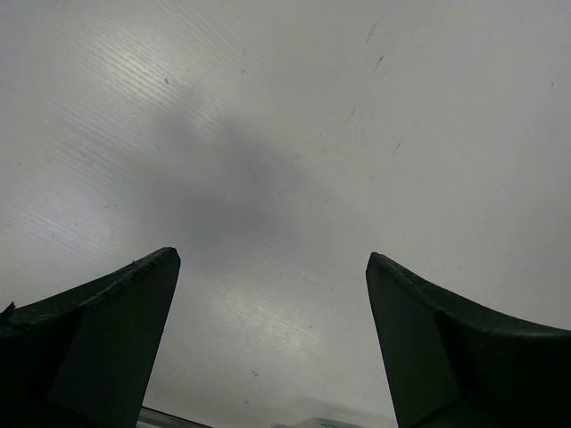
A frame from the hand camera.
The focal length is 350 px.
Which of the surface at 126,20 or the surface at 496,48 is the shorter distance from the camera? Reply in plain English.
When the surface at 126,20 and the surface at 496,48 are compared by distance to the camera, the closer is the surface at 126,20.
I wonder if the surface at 316,351 is further away from the camera than the surface at 277,146. Reply YES or NO.
YES
Now determine: the surface at 433,321 or the surface at 216,398, which is farther from the camera? Reply in plain English.
Looking at the surface at 433,321 and the surface at 216,398, the one further back is the surface at 216,398.
Could you estimate how far the surface at 328,265 is from the camera? Reply in plain English.
The camera sees the surface at 328,265 at a depth of 38.3 centimeters.
